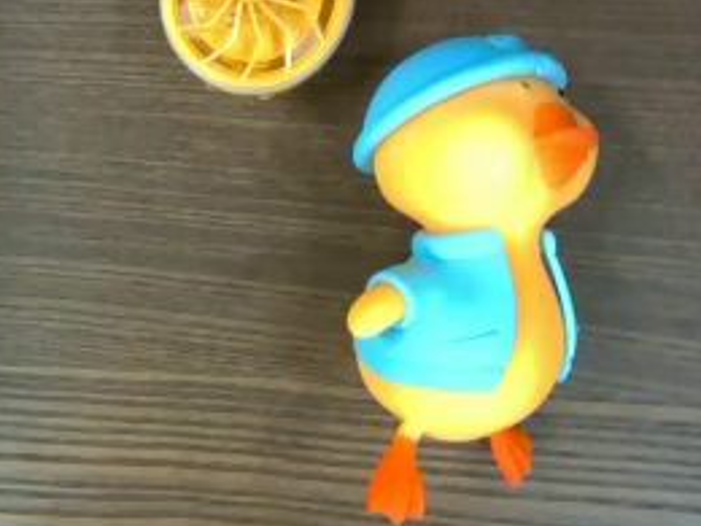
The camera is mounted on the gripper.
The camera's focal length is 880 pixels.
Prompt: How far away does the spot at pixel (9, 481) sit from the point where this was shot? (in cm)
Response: Roughly 27 centimetres.

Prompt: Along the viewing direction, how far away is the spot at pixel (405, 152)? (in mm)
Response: 227 millimetres or so.

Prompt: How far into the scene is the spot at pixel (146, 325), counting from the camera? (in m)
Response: Close to 0.27 metres.

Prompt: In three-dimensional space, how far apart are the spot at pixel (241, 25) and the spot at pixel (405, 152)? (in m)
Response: About 0.06 metres, straight-line.

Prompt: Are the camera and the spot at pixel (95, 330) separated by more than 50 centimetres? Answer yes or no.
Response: No

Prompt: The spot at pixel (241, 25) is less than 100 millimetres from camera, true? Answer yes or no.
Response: No

